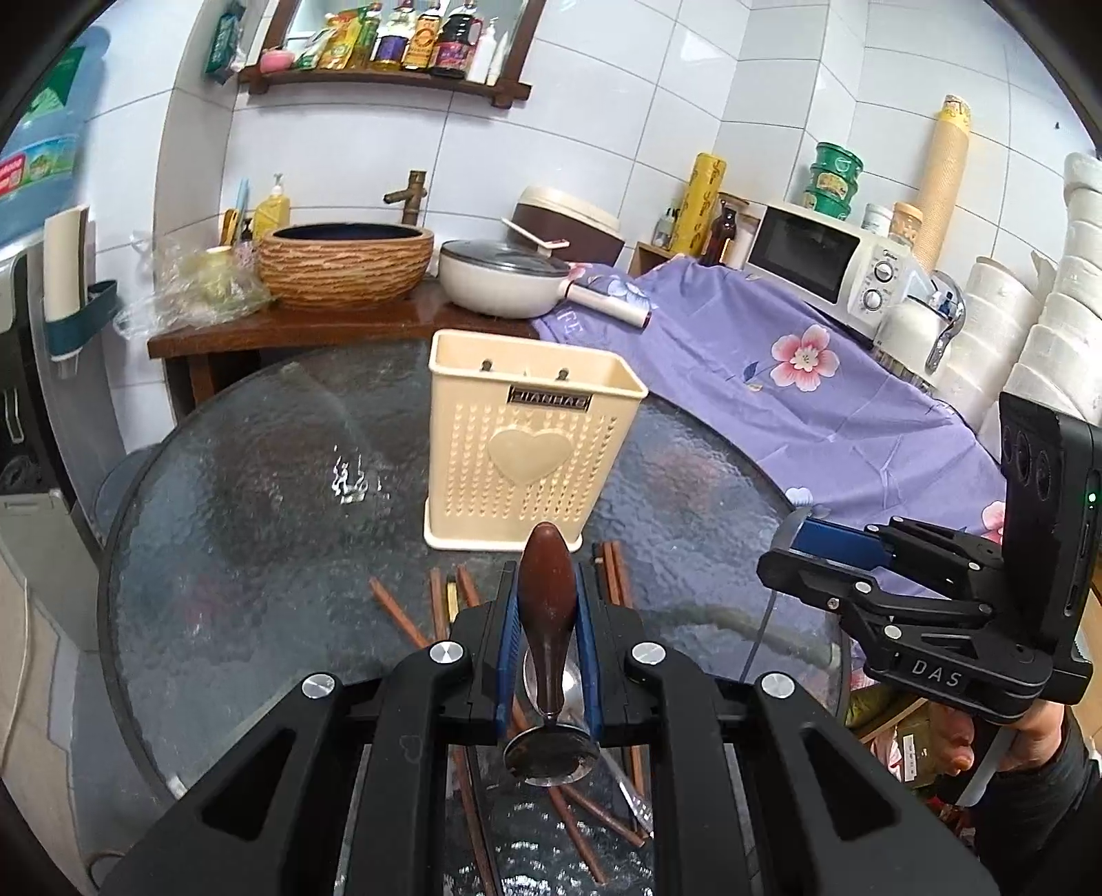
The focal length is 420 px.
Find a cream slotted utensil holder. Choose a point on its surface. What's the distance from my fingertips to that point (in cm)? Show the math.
Where the fingertips would meet: at (549, 574), depth ≈ 13.1 cm
Cream slotted utensil holder: at (529, 424), depth ≈ 27.3 cm
Forward = object depth - fingertip depth = 27.3 - 13.1 = 14.2 cm
Right of the fingertips ≈ -1.3 cm
Down from the fingertips ≈ -6.0 cm
Distance = √(forward² + right² + down²) = √(14.2² + (-1.3)² + (-6.0)²) = 15.5 cm
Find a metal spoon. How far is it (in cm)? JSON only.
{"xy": [625, 782], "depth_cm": 19.9}
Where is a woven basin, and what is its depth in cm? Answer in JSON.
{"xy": [315, 265], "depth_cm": 59.7}
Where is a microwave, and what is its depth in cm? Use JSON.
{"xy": [847, 271], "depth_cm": 71.5}
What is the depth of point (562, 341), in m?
0.838
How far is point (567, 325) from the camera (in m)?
0.859
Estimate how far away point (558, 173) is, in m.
1.024
